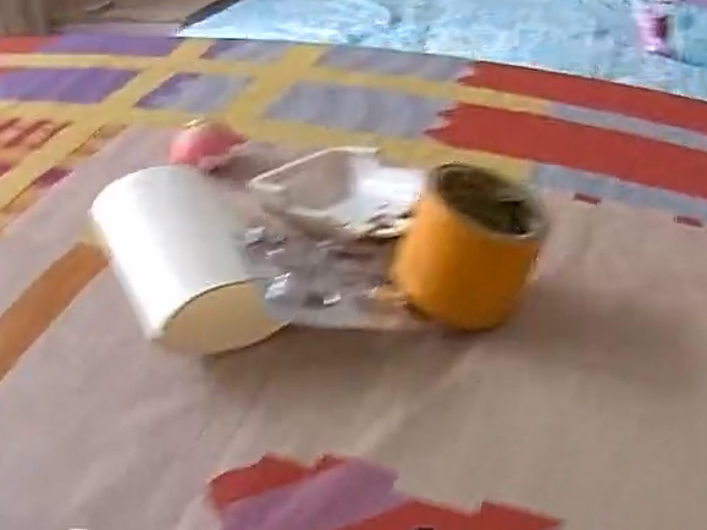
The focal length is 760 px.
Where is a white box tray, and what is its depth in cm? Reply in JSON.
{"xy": [327, 180], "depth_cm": 30.3}
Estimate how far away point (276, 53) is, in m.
0.454
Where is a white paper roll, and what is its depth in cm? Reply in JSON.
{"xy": [186, 279], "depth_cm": 23.7}
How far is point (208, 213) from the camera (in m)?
0.263
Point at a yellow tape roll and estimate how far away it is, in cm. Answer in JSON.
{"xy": [467, 255], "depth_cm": 22.3}
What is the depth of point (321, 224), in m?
0.270
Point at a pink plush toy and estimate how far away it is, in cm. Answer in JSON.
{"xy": [205, 143], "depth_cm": 33.0}
